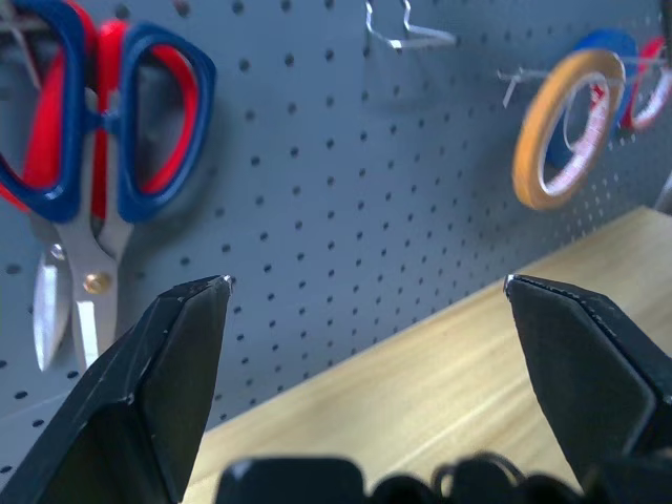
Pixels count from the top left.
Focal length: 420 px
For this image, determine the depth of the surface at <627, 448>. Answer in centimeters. I'd say 6.6cm.
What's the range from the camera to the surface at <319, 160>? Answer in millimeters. Close to 246mm.
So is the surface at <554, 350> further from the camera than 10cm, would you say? No
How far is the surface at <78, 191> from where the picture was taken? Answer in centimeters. Its depth is about 16.2cm.
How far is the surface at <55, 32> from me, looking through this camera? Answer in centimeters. 13.5cm or so.
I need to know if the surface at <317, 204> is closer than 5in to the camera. No
